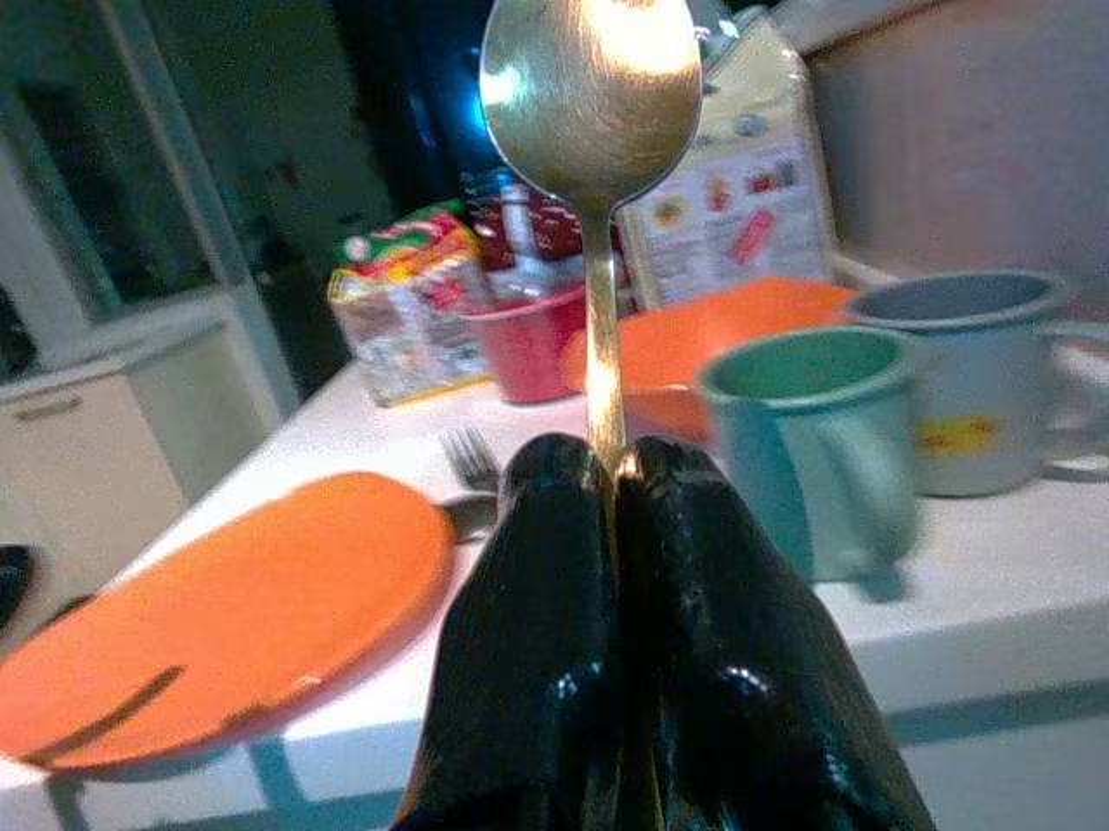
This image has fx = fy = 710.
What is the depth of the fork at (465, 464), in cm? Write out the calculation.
Real span: about 2.7 cm
Edges: (452, 470), (490, 454)
Span in the image = sqrt((490 - 452)^2 + (470 - 454)^2) = 41 px
Distance from the camera = focal length * real span / span in the image = 710 * 2.7 / 41 = 46.8 cm
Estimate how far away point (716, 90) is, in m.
0.528
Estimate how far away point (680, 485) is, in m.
0.078
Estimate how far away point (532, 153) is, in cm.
12.6
